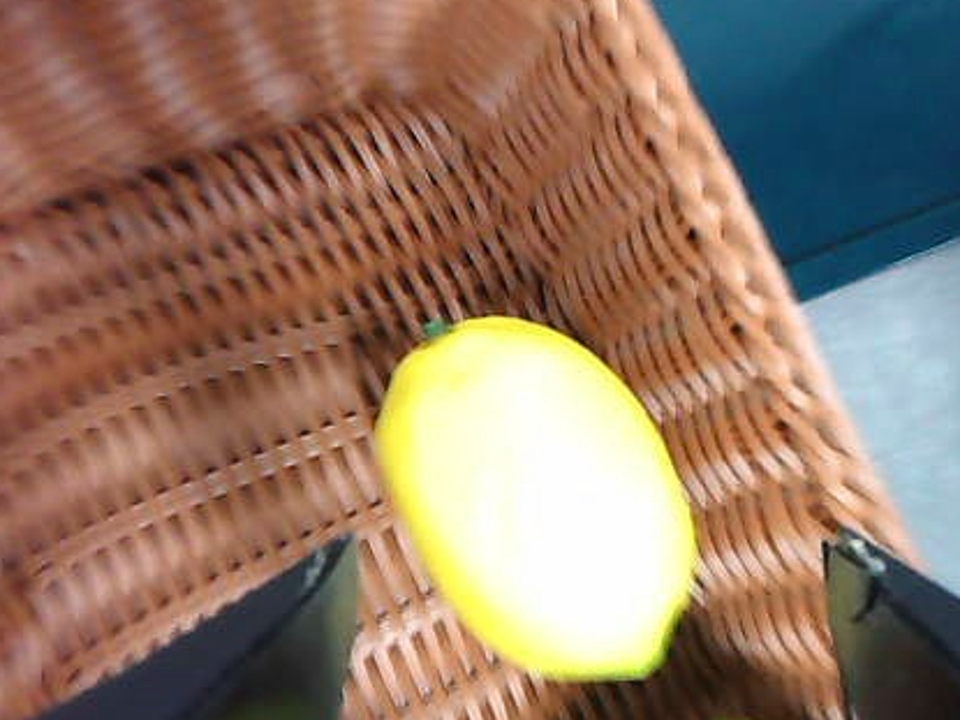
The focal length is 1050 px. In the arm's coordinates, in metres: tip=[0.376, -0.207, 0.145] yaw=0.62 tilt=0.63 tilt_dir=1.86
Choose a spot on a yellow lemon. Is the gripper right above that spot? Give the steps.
Yellow lemon: at (535, 496)
Spot straight below the gripper: (516, 581)
Offset right in the image: about 0.003 m
Offset up in the image: about 0.015 m
Image right, in the arm's axes = (cos(yaw), sin(yaw)) = (cos(0.62), sin(0.62)) = (0.814, 0.581)
Image up, in the arm's axes = (-sin(yaw), cos(yaw)) = (-0.581, 0.814)
Move = offset right * image right + offset up * image up = 0.003 * (0.814, 0.581) + 0.015 * (-0.581, 0.814) = (-0.006, 0.014) m
New position = tip + move = (0.376, -0.207) + (-0.006, 0.014) = (0.370, -0.193) m
Length of the move = sqrt((-0.006)^2 + 0.014^2) = 0.015 m
Lined up (within 0.02 m)? 0.015 < 0.02, so yes
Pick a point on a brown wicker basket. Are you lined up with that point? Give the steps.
Brown wicker basket: at (188, 216)
Spot straight below the gripper: (516, 581)
Offset right in the image: about -0.070 m
Offset up in the image: about 0.084 m
Image right, in the arm's axes = (cos(yaw), sin(yaw)) = (cos(0.62), sin(0.62)) = (0.814, 0.581)
Image up, in the arm's axes = (-sin(yaw), cos(yaw)) = (-0.581, 0.814)
Move = offset right * image right + offset up * image up = -0.070 * (0.814, 0.581) + 0.084 * (-0.581, 0.814) = (-0.106, 0.028) m
New position = tip + move = (0.376, -0.207) + (-0.106, 0.028) = (0.270, -0.179) m
Length of the move = sqrt((-0.106)^2 + 0.028^2) = 0.110 m
Lined up (within 0.02 m)? 0.110 >= 0.02, so no
